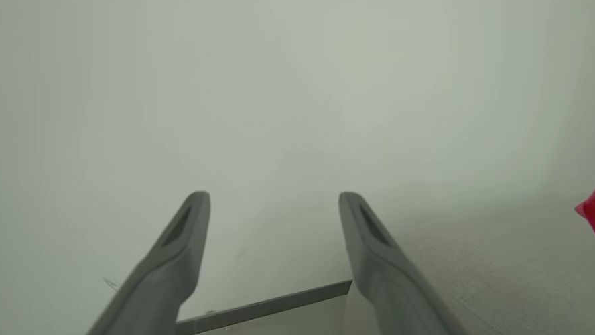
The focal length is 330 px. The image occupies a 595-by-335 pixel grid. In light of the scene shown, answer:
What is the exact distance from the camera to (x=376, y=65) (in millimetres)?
710

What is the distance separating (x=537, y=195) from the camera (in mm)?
1213

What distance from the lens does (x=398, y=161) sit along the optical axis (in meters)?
0.840

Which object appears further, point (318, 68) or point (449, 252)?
point (318, 68)

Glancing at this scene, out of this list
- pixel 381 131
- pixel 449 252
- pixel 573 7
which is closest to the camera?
pixel 449 252

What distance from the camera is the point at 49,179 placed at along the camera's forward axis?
0.506m

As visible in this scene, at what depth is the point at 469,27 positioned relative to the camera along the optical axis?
77.6 cm

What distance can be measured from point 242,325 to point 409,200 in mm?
551

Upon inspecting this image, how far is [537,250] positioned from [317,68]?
0.496 meters

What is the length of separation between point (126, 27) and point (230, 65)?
17.5cm

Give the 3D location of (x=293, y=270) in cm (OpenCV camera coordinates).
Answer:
(-1.1, 26.0, 81.0)

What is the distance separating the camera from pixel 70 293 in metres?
0.574

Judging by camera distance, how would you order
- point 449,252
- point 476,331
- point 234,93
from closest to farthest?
point 476,331 < point 449,252 < point 234,93

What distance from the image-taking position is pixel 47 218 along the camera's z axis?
52.0 centimetres

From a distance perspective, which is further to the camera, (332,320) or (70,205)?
(332,320)

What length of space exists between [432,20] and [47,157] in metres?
0.796

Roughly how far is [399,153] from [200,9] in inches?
22.23

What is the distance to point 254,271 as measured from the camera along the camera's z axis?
75.8 cm

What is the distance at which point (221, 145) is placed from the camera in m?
0.621

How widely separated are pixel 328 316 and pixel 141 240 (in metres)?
0.520

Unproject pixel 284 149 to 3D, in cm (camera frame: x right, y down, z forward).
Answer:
(-2.8, -3.9, 68.4)

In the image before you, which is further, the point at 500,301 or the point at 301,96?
the point at 301,96

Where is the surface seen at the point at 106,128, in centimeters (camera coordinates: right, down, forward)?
(-31.9, -6.5, 52.3)
